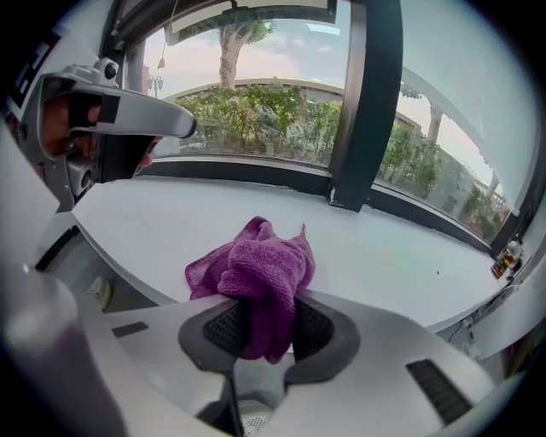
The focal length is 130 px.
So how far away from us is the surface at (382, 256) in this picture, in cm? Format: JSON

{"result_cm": 17.3}

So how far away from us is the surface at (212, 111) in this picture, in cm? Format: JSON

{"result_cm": 30.6}

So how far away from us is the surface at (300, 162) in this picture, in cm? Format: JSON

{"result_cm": 34.9}

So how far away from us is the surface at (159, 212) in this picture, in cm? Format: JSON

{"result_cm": 22.0}

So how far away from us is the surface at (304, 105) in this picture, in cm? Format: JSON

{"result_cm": 26.5}

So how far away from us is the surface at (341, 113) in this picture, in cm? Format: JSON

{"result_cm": 23.5}

